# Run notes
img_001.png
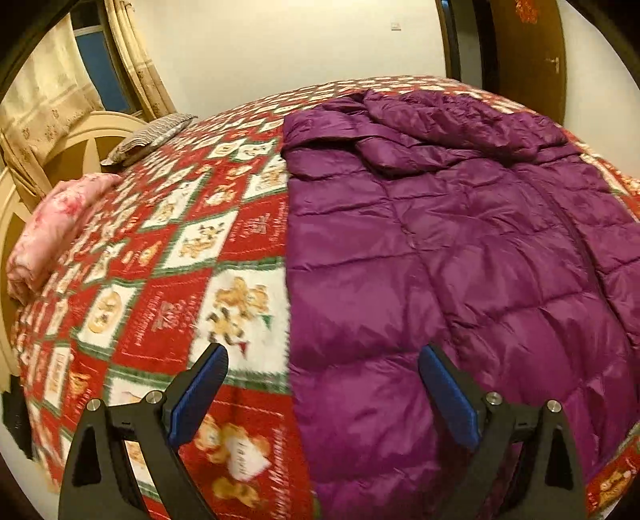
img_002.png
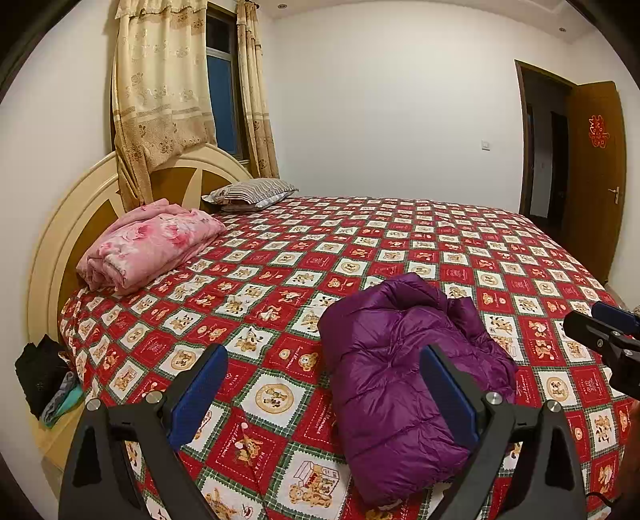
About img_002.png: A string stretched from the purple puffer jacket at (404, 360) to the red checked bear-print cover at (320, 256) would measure 49.3 cm.
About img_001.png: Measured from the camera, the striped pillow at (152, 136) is 92.7 cm away.
